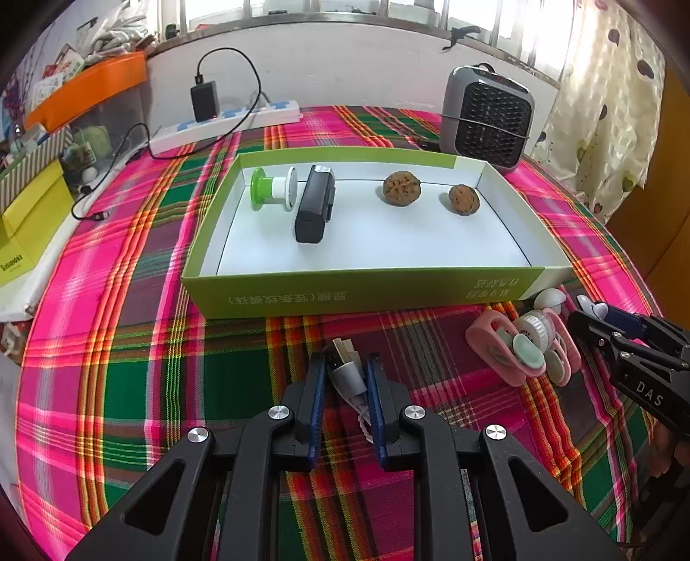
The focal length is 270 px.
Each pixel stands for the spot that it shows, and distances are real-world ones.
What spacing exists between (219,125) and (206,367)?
372 mm

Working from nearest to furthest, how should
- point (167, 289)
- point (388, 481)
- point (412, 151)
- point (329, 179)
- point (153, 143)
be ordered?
point (388, 481)
point (167, 289)
point (329, 179)
point (412, 151)
point (153, 143)

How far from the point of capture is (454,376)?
0.127 m

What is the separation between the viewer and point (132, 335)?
0.419 feet

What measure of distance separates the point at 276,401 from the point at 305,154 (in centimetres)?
19.2

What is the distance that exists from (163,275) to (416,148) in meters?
0.319

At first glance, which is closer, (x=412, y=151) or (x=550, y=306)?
(x=550, y=306)

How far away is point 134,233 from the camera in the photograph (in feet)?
0.606

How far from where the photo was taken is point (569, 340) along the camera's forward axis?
0.402ft

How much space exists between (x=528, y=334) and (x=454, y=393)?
2.14 inches

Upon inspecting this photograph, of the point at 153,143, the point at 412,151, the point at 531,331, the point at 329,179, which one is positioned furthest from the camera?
the point at 153,143

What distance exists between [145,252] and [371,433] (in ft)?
0.689

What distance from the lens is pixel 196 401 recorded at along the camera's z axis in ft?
0.364

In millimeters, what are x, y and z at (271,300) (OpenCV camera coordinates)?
(-36, 4, 128)

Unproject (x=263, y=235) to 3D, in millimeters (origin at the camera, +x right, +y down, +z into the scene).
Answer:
(-58, -41, 180)

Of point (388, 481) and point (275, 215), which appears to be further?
point (275, 215)

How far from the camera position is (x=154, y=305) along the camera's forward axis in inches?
5.59

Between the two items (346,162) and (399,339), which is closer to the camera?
(399,339)

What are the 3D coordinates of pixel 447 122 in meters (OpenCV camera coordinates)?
(0.120, -0.199, 0.246)

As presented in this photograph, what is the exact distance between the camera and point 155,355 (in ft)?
0.402

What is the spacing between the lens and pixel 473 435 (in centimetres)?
6.9

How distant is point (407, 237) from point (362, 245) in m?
0.035

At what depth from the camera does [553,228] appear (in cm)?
22.3
